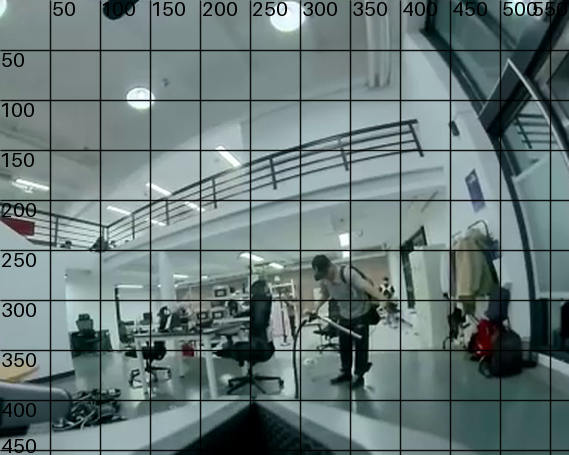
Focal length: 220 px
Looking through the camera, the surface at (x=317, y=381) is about 2.33 m away.
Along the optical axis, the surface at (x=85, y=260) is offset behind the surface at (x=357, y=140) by 0.65 m.
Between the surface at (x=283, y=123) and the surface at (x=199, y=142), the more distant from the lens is the surface at (x=199, y=142).
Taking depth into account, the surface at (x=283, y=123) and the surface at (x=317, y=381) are 4.85 m apart.
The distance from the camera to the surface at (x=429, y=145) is 3.68 m.
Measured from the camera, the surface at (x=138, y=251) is 4.93 m away.
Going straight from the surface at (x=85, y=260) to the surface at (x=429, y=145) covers 8.41 m.
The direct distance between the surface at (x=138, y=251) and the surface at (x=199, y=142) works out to 3.32 m.
